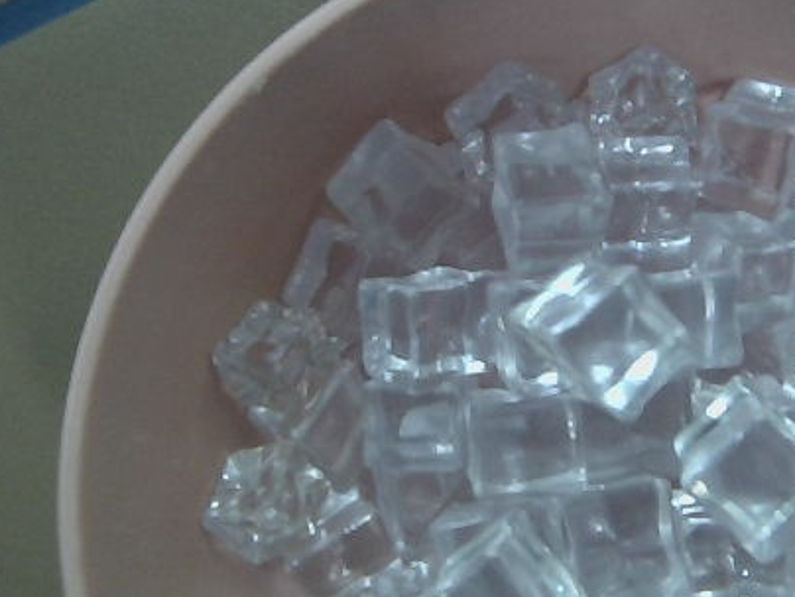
Query: Before the grasp: does the ice at pixel (599,322) fit within a 10 mm grip aperture? Reply YES or NO.
Result: NO.
Query: Compute the depth of the ice at pixel (599,322) in camera coordinates. Reply in plain English.
Result: It's about 164 mm away.
